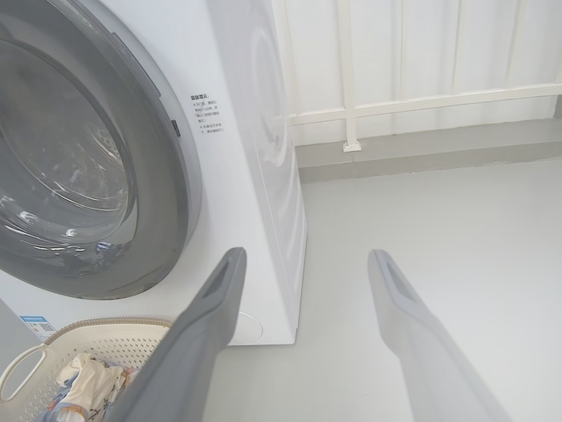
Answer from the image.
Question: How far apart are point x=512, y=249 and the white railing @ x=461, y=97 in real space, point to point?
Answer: 0.635 m

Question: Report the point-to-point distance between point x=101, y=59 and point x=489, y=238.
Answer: 0.845 m

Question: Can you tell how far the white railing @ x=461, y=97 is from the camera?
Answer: 1.066 m

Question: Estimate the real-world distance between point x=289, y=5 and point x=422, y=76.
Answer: 0.528 m

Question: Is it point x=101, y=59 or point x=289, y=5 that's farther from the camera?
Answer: point x=289, y=5

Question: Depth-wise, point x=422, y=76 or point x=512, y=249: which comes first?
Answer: point x=512, y=249

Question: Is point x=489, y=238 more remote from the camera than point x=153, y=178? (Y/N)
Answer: Y

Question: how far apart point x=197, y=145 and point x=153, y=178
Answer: 0.066 m

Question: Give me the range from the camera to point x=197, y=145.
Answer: 0.393 m

